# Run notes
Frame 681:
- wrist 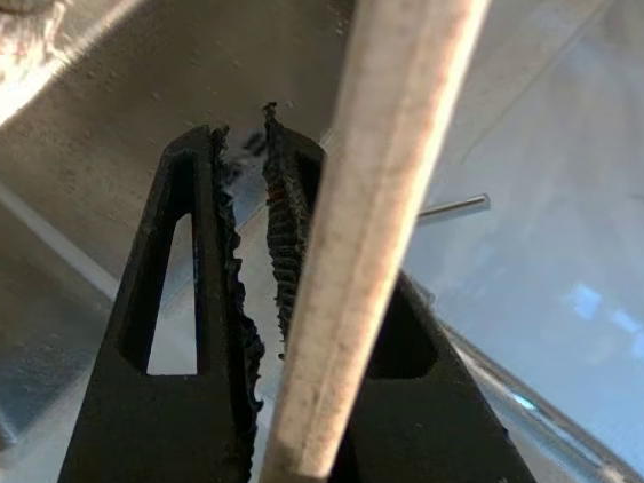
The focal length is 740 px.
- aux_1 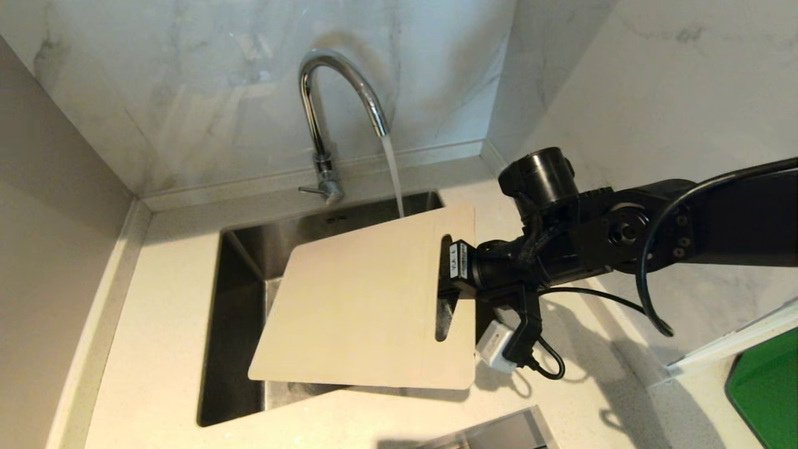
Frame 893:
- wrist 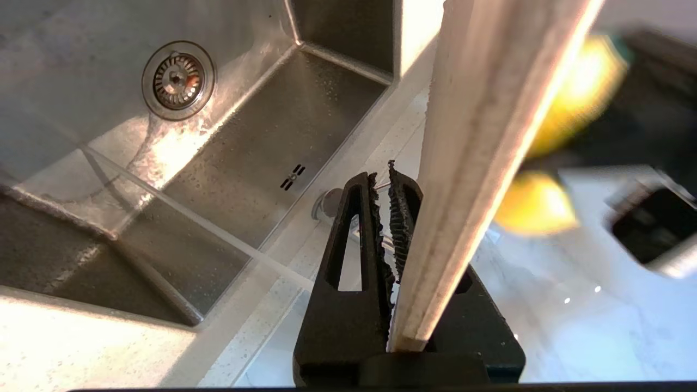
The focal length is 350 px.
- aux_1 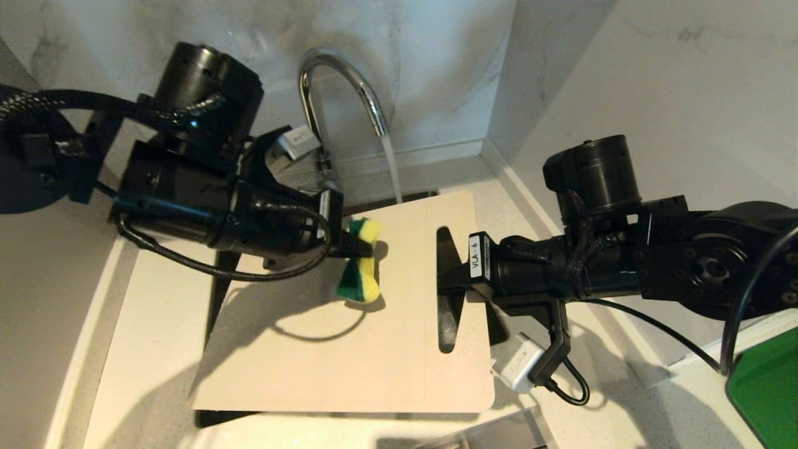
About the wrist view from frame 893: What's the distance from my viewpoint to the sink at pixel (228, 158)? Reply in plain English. 0.572 m or so.
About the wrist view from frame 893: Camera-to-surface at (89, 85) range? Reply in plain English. 0.409 m.
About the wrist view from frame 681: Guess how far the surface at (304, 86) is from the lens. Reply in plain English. That's 0.544 m.
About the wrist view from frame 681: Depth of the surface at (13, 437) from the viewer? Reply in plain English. Maybe 0.445 m.
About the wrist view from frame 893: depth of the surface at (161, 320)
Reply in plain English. The camera is 0.399 m from the surface at (161, 320).
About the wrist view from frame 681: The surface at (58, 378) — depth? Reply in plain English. Around 0.463 m.
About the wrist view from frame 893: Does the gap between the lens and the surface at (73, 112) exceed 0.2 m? Yes.
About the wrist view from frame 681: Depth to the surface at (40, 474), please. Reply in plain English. That's 0.465 m.
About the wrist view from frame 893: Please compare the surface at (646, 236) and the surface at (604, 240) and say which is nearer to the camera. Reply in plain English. The surface at (646, 236) is nearer.
